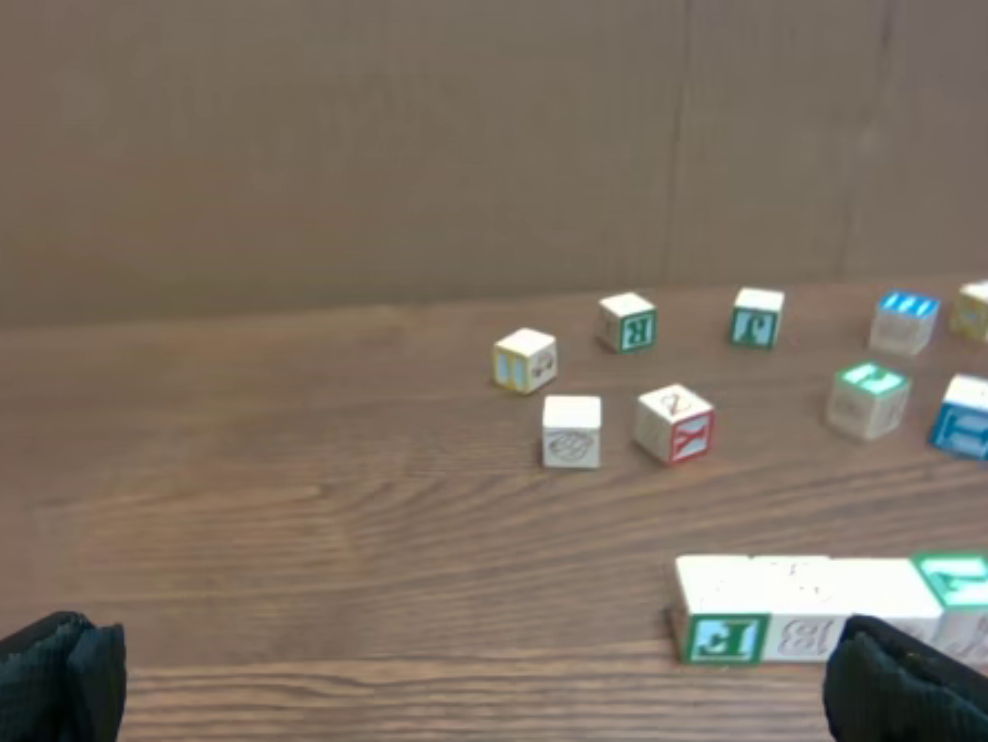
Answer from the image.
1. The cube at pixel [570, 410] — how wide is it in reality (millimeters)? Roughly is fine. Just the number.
29
